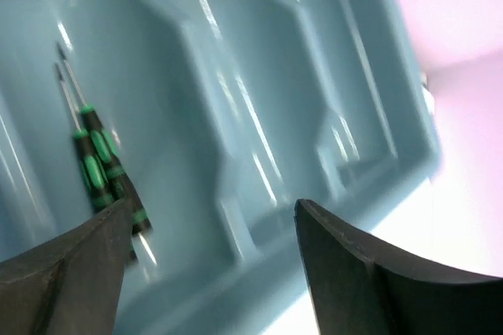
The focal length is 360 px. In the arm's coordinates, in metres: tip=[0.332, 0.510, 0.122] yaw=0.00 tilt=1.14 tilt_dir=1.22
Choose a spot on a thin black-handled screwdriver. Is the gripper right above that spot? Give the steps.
Thin black-handled screwdriver: at (121, 186)
Spot straight below the gripper: (111, 212)
Gap right in the image: about 0.005 m
Gap up in the image: about 0.017 m
Image right, in the arm's axes = (cos(yaw), sin(yaw)) = (cos(0.00), sin(0.00)) = (1.000, 0.000)
Image up, in the arm's axes = (-sin(yaw), cos(yaw)) = (0.000, 1.000)
Move = gap right * image right + gap up * image up = 0.005 * (1.000, 0.000) + 0.017 * (0.000, 1.000) = (0.005, 0.017) m
Target = tip + move = (0.332, 0.510) + (0.005, 0.017) = (0.337, 0.527) m
Length of the move = sqrt(0.005^2 + 0.017^2) = 0.018 m
Lined up (within 0.02 m)? 0.018 < 0.02, so yes
